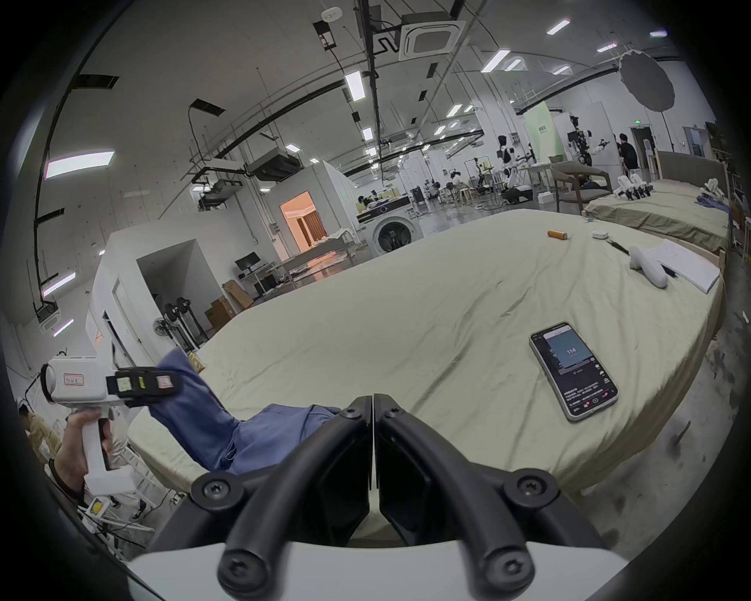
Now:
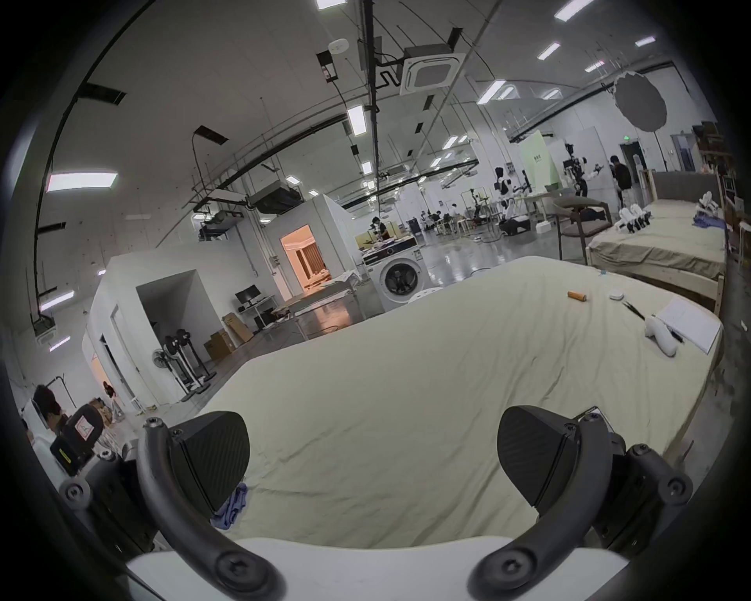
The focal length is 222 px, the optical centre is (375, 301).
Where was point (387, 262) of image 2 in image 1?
[381, 220]
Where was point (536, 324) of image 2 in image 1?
[508, 256]
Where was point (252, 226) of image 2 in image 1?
[251, 194]
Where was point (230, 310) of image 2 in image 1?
[230, 277]
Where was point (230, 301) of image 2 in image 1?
[230, 268]
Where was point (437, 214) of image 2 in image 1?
[439, 182]
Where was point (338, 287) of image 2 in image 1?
[332, 245]
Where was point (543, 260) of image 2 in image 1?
[530, 211]
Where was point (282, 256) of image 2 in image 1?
[282, 223]
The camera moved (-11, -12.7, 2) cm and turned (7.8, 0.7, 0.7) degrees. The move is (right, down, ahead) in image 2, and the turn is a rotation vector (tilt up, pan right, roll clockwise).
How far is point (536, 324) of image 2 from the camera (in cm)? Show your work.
In image 1: (508, 256)
Lens distortion: too large to triangulate
Estimated depth ~ 55.5 cm
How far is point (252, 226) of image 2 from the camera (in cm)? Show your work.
In image 1: (251, 194)
Lens distortion: too large to triangulate
Estimated depth ~ 622.8 cm
